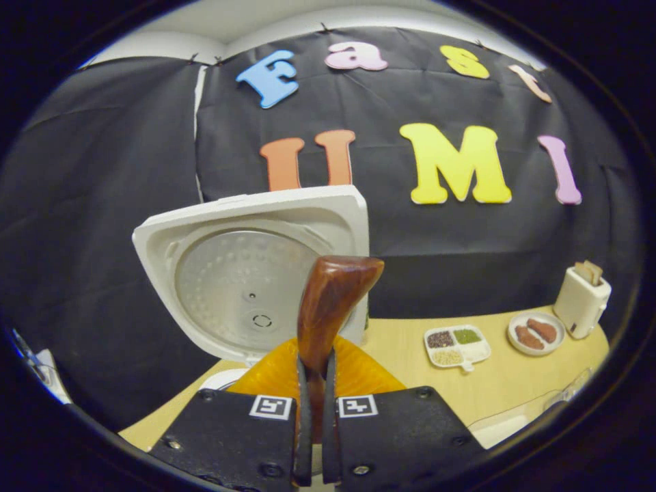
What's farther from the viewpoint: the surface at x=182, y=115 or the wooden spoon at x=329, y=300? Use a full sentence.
Of the surface at x=182, y=115 and the wooden spoon at x=329, y=300, the more distant from the viewpoint is the surface at x=182, y=115.
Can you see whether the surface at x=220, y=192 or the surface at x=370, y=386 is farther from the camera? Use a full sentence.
From the camera's viewpoint, the farther of the surface at x=220, y=192 and the surface at x=370, y=386 is the surface at x=220, y=192.
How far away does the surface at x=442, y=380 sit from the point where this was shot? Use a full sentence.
Seen from the camera, the surface at x=442, y=380 lies at a depth of 31.9 cm.
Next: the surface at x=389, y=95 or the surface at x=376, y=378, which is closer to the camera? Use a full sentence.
In this photo, of the surface at x=389, y=95 and the surface at x=376, y=378, the one closer to the camera is the surface at x=376, y=378.
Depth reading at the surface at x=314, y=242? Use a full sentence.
The camera is separated from the surface at x=314, y=242 by 17.3 cm.
